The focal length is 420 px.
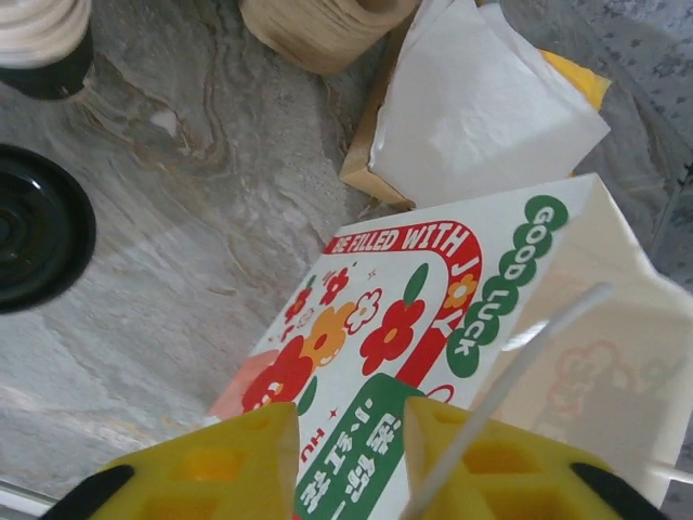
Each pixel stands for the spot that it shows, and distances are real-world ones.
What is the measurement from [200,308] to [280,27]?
0.755 ft

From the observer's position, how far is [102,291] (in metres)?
0.329

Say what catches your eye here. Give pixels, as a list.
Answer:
- white handle strip [509, 379]

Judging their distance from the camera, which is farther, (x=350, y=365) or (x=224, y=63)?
(x=224, y=63)

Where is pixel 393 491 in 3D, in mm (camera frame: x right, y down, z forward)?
(16, 80, 146)

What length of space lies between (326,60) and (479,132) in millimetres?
176

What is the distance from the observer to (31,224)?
0.692ft

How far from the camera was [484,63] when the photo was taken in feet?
1.368

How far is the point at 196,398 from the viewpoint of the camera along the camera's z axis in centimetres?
35.7

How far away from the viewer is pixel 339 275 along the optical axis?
0.323m

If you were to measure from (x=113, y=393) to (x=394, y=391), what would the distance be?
262 mm

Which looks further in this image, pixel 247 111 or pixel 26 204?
pixel 247 111

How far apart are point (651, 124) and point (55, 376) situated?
760 mm

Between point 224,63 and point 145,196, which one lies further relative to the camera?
point 224,63

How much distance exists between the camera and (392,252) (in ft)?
0.891

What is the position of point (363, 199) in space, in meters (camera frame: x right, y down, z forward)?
(0.015, -0.060, 0.417)

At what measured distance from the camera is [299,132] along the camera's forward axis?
39.1 centimetres

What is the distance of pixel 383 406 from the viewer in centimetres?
17.9
